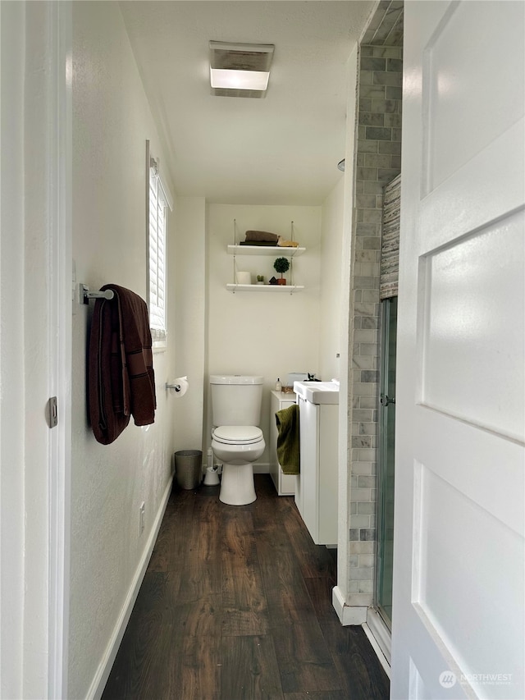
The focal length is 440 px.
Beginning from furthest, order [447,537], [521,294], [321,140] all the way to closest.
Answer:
[321,140] → [447,537] → [521,294]

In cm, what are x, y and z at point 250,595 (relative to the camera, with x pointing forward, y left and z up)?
(201, 5, -112)

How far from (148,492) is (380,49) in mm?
2273

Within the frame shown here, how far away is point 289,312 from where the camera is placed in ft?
12.6

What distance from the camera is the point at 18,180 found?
0.87 metres

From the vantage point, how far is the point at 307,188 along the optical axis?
3.36m

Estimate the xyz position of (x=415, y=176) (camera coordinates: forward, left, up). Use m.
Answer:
(0.87, -0.30, 0.34)

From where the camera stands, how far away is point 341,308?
195 centimetres

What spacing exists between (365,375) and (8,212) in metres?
1.38

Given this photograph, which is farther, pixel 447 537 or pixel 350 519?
pixel 350 519

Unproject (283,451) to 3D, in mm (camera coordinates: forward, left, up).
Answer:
(2795, -133, -646)

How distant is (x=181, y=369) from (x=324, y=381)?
1.19 metres

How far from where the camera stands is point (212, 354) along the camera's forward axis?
3.80 meters

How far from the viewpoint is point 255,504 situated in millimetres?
3141

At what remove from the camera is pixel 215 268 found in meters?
3.78

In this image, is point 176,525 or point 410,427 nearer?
point 410,427

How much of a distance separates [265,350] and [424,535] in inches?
120

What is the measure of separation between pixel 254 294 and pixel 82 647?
293 centimetres

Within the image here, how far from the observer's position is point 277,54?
6.00ft

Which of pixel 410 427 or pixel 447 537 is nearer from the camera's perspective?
pixel 447 537

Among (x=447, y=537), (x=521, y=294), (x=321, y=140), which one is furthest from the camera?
(x=321, y=140)

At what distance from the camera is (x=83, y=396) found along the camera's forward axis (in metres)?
1.24

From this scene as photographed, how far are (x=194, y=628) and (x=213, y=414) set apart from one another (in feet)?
6.21
